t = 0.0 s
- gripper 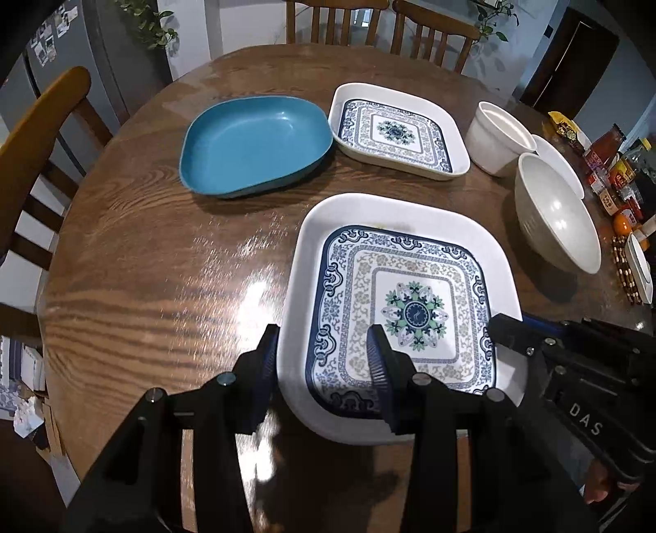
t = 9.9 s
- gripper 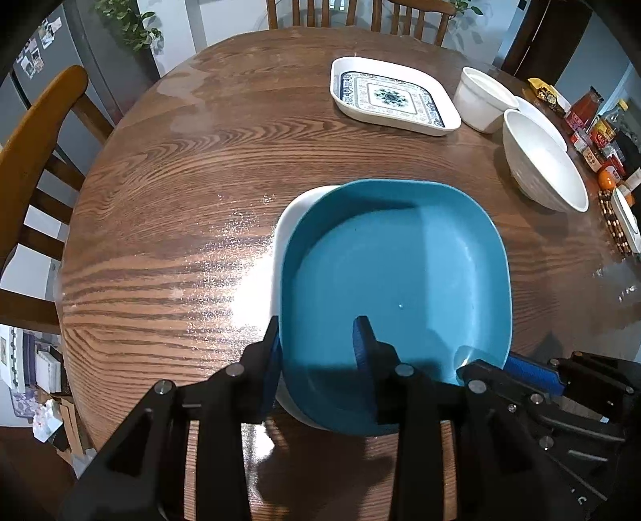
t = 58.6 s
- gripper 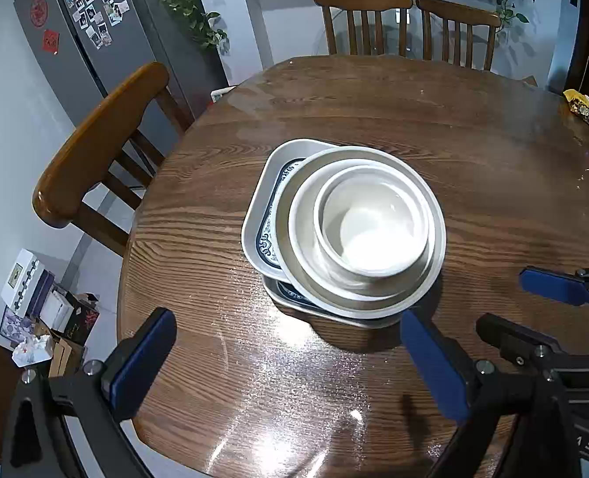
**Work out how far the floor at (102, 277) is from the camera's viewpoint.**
1274 mm

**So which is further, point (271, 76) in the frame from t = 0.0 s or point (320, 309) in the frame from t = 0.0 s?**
Point (271, 76) in the frame from t = 0.0 s

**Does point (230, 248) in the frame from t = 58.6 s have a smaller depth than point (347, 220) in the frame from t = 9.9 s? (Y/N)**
N

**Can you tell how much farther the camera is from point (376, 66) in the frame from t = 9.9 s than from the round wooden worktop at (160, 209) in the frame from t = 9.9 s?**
79 mm

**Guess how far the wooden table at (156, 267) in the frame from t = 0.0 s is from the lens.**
155 mm

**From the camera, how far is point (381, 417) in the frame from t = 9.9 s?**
63 mm

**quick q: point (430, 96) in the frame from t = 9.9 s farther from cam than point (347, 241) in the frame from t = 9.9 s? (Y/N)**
Y

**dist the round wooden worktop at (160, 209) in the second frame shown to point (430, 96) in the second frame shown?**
340 mm

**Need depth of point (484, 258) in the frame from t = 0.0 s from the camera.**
165 mm

